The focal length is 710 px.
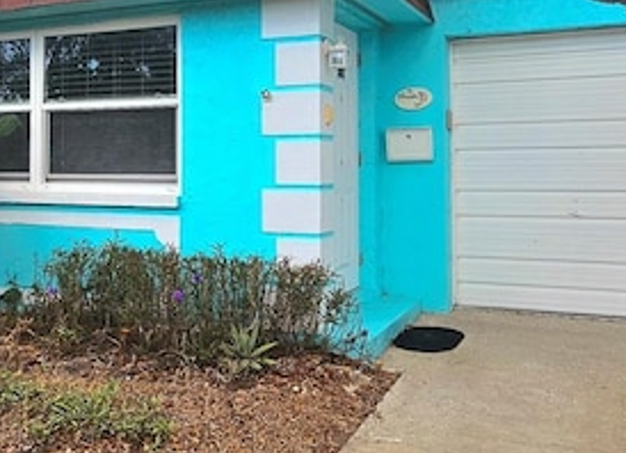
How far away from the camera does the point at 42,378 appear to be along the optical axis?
4360 mm

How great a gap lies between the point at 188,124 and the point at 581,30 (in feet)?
11.2

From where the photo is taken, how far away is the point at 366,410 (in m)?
4.23

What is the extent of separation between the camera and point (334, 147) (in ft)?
17.7

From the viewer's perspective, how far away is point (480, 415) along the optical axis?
421 centimetres

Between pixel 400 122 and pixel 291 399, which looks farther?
pixel 400 122

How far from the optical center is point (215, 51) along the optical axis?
5.28 m

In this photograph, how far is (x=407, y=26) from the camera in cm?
640

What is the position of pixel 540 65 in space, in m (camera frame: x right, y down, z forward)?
(1.98, -1.42, 6.21)

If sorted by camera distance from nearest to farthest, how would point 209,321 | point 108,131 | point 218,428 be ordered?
point 218,428 → point 209,321 → point 108,131

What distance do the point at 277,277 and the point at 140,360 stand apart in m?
1.03

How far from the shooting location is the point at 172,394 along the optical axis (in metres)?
4.13

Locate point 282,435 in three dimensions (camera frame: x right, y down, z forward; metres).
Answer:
(-0.17, 1.02, 3.71)

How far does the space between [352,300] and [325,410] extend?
111cm

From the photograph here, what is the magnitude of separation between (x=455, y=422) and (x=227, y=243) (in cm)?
211

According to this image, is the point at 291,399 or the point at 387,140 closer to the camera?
the point at 291,399

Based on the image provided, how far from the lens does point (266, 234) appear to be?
5.23 m

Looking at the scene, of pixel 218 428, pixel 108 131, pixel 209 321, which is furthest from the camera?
pixel 108 131

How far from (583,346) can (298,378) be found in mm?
2287

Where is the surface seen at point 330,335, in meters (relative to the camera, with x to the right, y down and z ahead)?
(0.10, 0.71, 4.96)

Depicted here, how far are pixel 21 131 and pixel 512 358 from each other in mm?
4450

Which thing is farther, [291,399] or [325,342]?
[325,342]

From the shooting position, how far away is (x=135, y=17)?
218 inches
